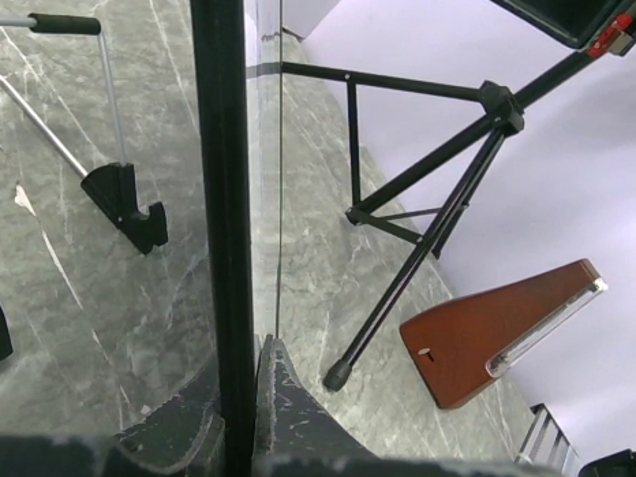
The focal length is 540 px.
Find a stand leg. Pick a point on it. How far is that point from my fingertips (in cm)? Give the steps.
Where the fingertips would meet: at (253, 350), depth ≈ 14.9 cm
Stand leg: at (339, 372), depth ≈ 46.6 cm
Forward = object depth − fingertip depth = 46.6 − 14.9 = 31.7 cm
Right of the fingertips ≈ 6.2 cm
Down from the fingertips ≈ 5.7 cm
Distance = √(forward² + right² + down²) = √(31.7² + 6.2² + 5.7²) = 32.8 cm
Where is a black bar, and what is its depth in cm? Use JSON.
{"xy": [48, 23], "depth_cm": 30.9}
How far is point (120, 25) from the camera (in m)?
0.54
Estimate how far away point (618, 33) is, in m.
0.24
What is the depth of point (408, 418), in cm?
53.9
